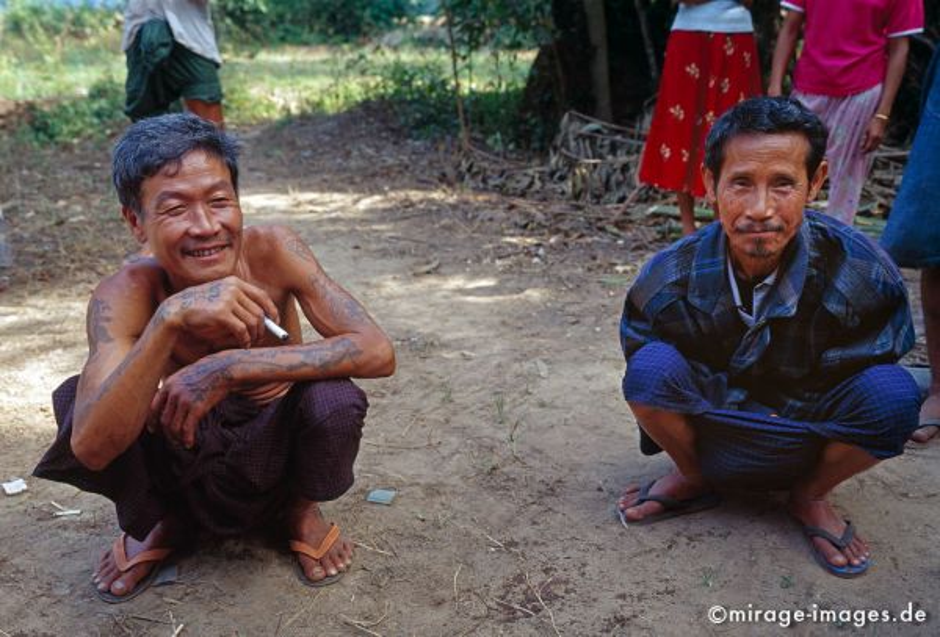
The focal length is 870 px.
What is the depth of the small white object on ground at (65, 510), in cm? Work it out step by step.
Opposite edges: (49, 503), (81, 513)
Actual span ~ 10.2 cm
Span in pixels = sqrt((81 - 49)**2 + (513 - 503)**2) = 34 px
Depth = focal length * actual span / span in pixels = 870 * 10.2 / 34 = 261.0 cm
